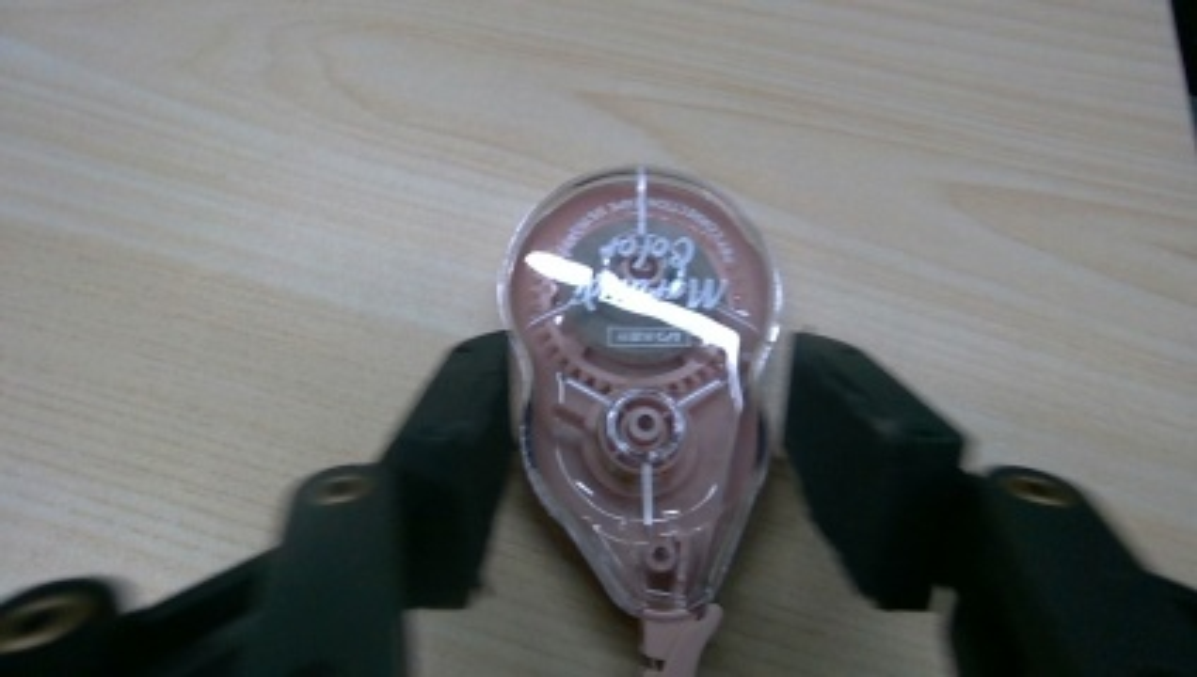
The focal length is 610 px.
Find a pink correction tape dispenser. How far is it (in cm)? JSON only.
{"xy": [636, 283], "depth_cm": 9.2}
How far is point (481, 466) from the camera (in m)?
0.074
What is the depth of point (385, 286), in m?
0.127
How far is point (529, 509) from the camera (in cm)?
10.1
